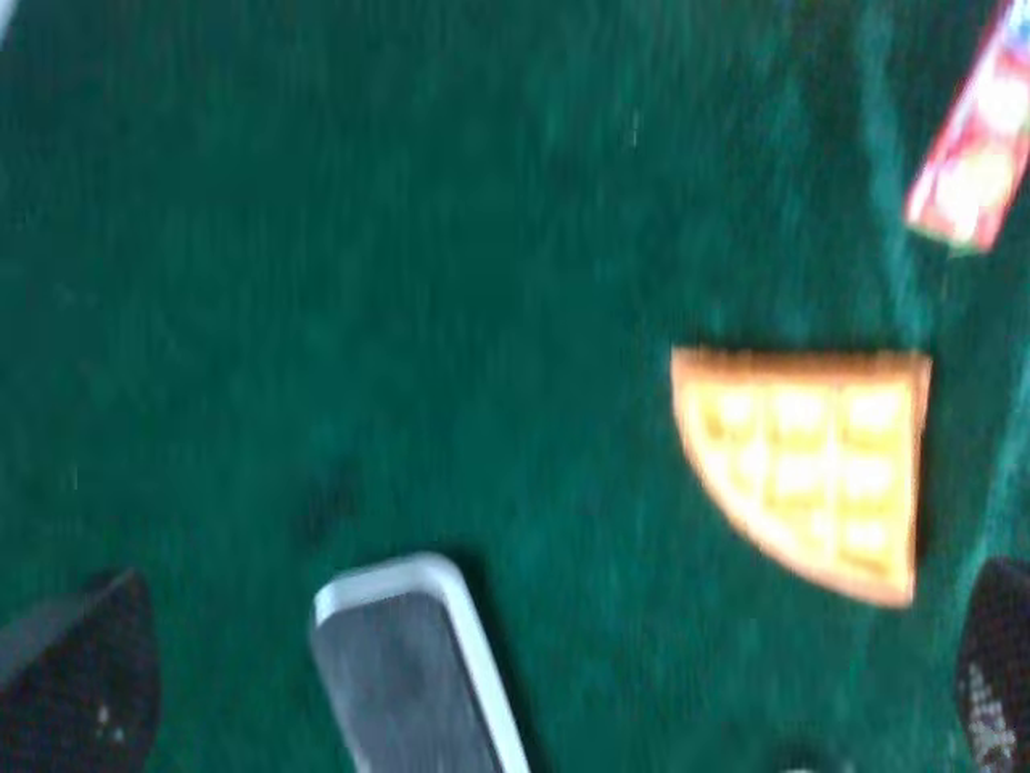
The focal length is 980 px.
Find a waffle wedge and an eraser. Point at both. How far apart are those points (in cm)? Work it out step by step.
Waffle wedge: at (805, 466), depth ≈ 35.0 cm
Eraser: at (411, 670), depth ≈ 37.1 cm
Offset in the image plane ≈ 16.3 cm
Depth offset = 37.1 - 35.0 = 2.1 cm
Straight-line distance = √(offset in the image plane² + depth offset²) = √(16.3² + 2.1²) = 16.4 cm
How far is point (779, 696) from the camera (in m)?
0.37
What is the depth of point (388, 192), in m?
0.38
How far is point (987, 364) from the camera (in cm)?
34.0
